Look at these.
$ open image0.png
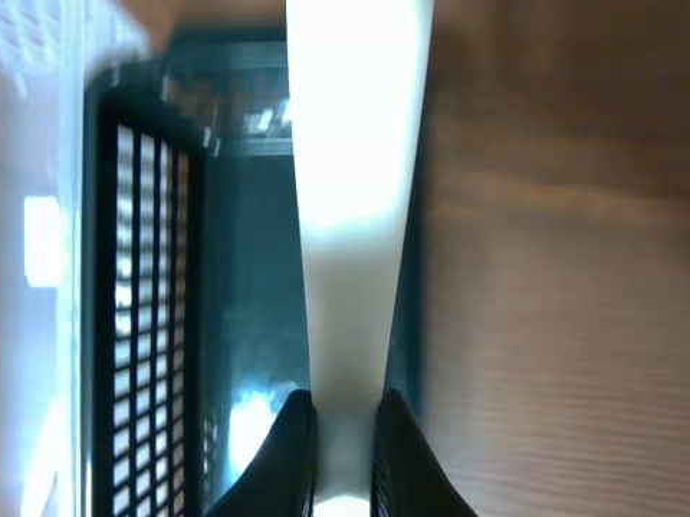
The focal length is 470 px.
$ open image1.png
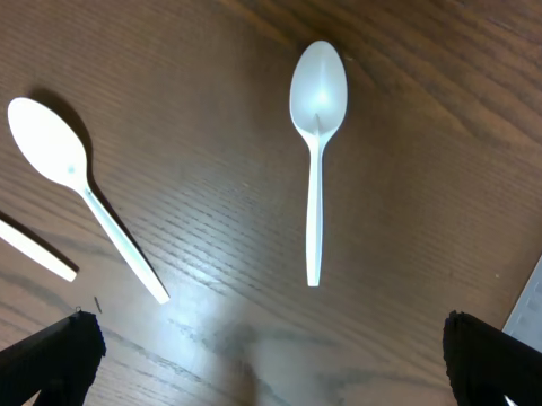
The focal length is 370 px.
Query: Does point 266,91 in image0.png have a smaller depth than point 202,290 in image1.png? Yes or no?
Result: yes
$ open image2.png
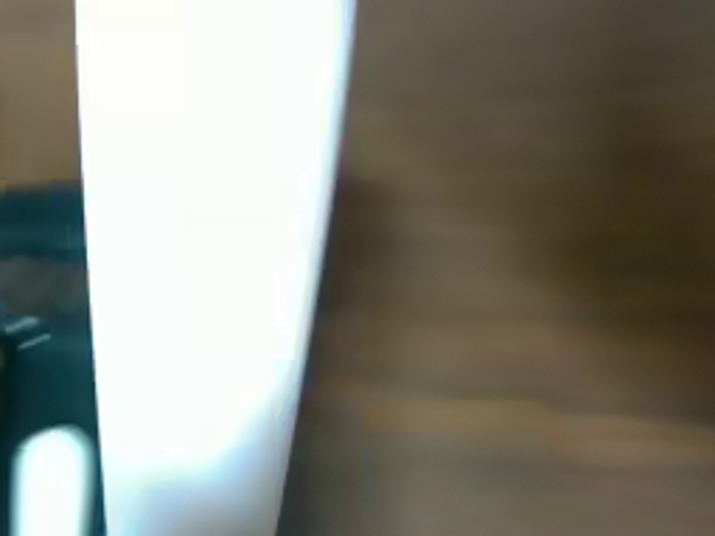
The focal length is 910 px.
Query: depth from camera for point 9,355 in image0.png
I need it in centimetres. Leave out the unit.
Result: 26.9
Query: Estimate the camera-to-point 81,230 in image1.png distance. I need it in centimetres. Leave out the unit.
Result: 26.4
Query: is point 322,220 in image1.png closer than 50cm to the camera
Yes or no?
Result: yes
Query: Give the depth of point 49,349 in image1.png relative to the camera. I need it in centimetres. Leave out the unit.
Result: 7.7
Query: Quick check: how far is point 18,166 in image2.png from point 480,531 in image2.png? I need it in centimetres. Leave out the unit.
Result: 22.2
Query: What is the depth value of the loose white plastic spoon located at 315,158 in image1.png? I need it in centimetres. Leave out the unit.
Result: 25.4
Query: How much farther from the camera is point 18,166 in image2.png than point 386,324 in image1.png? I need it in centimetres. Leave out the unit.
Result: 7.0
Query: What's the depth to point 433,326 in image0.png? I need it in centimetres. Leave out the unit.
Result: 24.6
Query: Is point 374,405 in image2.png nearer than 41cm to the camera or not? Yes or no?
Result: yes
